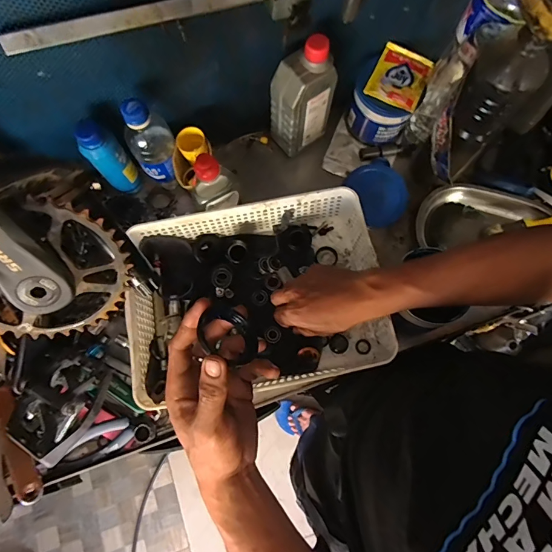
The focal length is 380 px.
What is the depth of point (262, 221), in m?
0.480
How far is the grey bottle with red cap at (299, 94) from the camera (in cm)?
54.6
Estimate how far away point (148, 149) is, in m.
0.505
